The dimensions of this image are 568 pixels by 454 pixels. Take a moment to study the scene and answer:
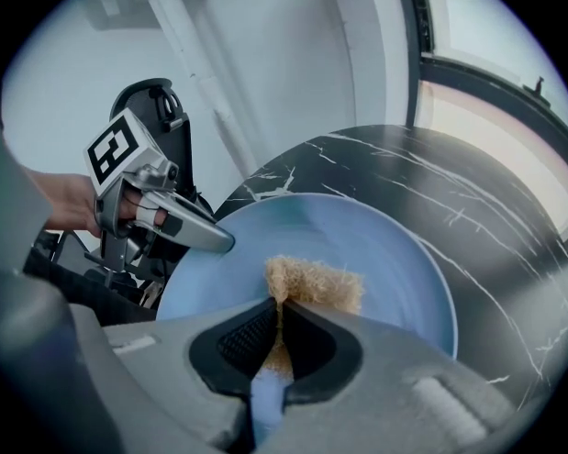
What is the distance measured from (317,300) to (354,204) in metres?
0.090

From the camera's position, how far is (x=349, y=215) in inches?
4.79

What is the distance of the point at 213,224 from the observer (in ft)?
0.500

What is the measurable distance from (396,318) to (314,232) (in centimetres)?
10.7

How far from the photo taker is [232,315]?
2.81 inches

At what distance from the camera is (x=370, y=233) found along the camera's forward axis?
0.113m

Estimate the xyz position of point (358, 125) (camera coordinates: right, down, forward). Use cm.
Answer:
(22.5, -30.7, 33.6)

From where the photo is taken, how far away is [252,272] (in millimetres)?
143

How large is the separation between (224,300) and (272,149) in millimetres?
912

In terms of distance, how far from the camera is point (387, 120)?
0.877ft

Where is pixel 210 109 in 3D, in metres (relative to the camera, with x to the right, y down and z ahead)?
(-0.355, -0.576, 0.510)

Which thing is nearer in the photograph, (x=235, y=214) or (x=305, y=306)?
(x=305, y=306)

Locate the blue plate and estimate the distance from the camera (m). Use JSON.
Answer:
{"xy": [353, 240], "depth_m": 0.121}

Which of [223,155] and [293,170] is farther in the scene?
[223,155]

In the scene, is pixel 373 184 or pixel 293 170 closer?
pixel 373 184

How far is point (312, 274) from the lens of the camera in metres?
0.109

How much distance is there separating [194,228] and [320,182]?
0.176 m

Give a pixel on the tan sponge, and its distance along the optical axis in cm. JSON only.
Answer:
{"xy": [315, 283], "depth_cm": 10.7}

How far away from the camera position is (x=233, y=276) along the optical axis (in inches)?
5.76
